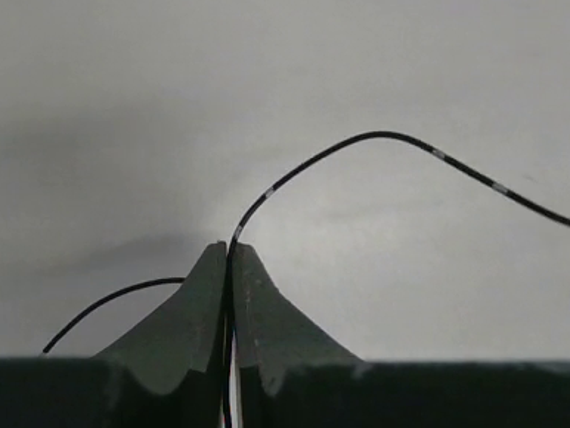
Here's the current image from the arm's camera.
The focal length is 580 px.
(1) Pixel (443, 170) or pixel (12, 130), which one's closer?
Solution: Pixel (12, 130) is closer to the camera.
(2) Length of the straight line joining pixel (334, 93) and pixel (278, 154)?
Solution: Just about 27 mm.
(3) Pixel (454, 318) is how far from the camera?
Solution: That's 194 mm.
